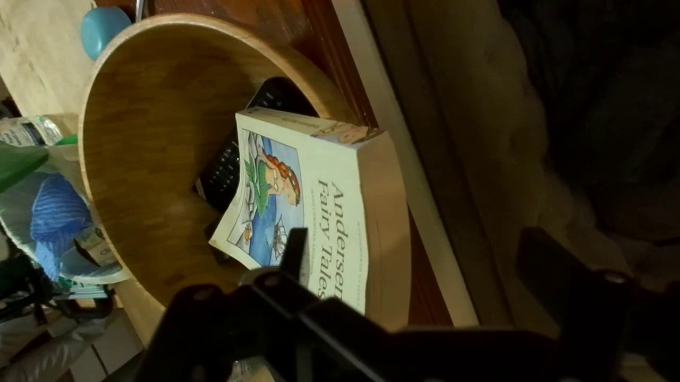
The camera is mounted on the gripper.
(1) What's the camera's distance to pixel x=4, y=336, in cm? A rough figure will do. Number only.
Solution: 181
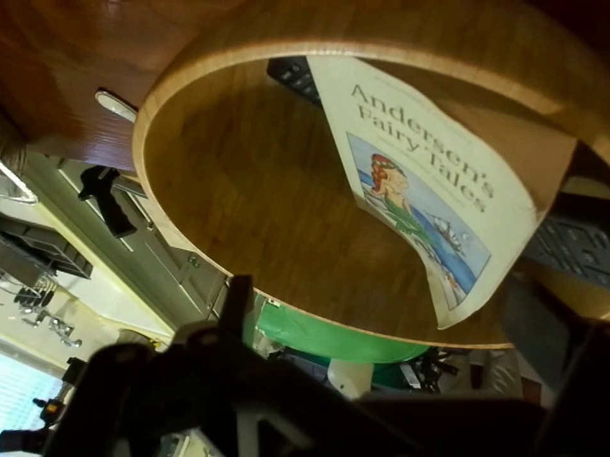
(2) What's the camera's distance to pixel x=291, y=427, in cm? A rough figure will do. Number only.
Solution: 8
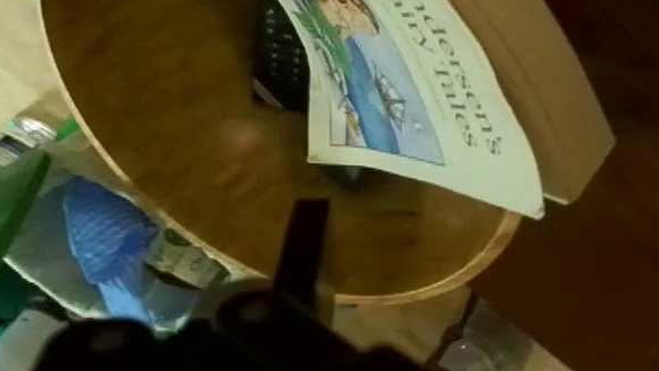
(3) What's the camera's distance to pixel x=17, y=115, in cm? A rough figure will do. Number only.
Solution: 105
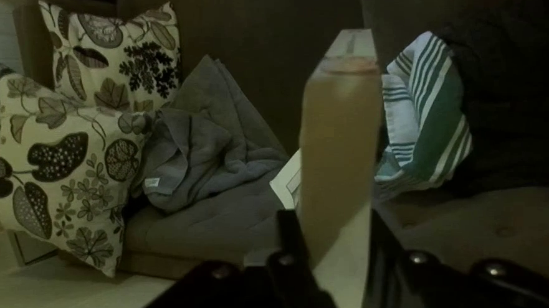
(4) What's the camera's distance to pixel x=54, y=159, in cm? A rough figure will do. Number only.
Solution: 101
